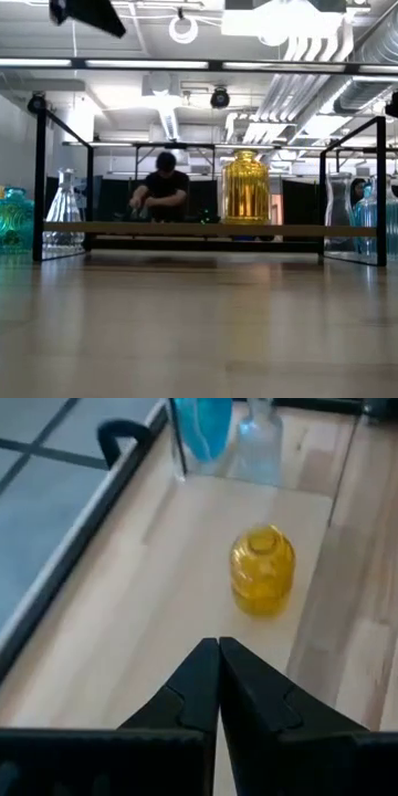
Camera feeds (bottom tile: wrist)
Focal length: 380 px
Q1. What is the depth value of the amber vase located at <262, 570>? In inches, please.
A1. It's roughly 13.3 in from the lens.

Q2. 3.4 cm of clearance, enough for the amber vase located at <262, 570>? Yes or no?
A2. no

